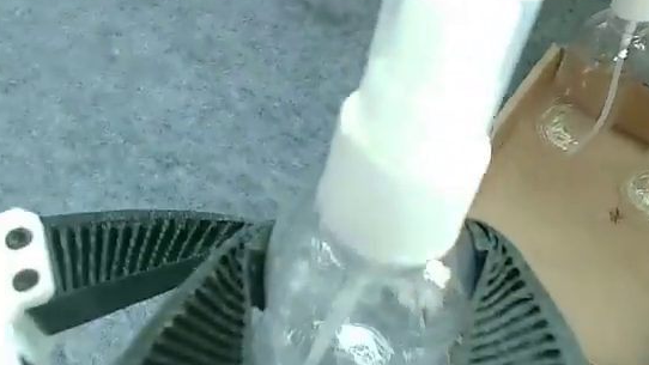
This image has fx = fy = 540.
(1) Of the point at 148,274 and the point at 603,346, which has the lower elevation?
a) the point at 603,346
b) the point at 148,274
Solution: a
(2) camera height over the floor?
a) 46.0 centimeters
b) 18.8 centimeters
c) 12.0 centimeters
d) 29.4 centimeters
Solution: d
